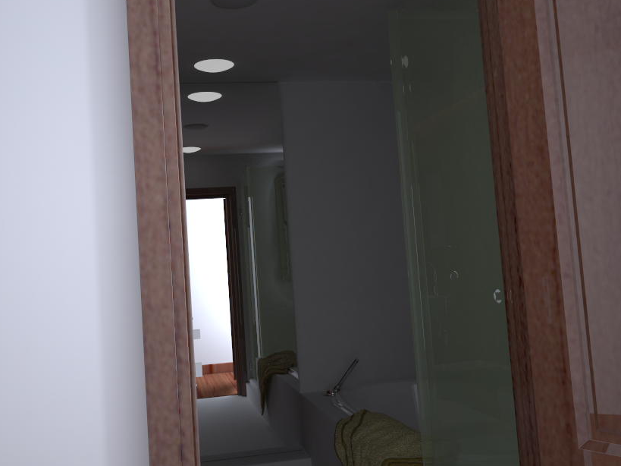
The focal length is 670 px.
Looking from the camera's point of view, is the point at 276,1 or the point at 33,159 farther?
the point at 276,1

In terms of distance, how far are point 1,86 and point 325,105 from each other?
304 centimetres

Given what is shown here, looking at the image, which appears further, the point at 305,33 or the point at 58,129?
the point at 305,33

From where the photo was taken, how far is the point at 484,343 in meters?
1.87

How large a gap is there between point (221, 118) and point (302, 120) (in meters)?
0.50

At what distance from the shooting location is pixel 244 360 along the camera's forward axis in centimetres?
391

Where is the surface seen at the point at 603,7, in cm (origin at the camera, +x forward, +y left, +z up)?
(124, -53, 41)

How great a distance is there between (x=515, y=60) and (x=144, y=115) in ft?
2.47

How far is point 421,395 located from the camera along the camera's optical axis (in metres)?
2.28

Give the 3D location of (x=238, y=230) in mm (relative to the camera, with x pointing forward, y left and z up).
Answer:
(3948, 425, 16)

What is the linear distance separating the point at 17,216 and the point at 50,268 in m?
0.11

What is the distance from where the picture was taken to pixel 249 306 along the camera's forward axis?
394cm

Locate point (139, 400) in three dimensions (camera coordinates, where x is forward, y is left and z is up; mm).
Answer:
(1249, 318, -311)

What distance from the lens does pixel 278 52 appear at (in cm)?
351

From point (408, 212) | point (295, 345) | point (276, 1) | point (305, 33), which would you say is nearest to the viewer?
point (408, 212)

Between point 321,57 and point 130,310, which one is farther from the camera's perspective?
point 321,57

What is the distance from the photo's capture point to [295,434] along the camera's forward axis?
3.95 metres

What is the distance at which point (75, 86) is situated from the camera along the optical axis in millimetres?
1255

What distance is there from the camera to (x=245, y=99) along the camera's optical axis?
13.1 ft

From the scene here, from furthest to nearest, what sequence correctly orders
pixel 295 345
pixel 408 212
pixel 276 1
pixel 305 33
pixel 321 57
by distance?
pixel 295 345
pixel 321 57
pixel 305 33
pixel 276 1
pixel 408 212

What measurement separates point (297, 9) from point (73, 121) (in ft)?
6.21

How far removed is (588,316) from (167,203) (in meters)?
0.81

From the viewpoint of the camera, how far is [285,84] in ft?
13.4
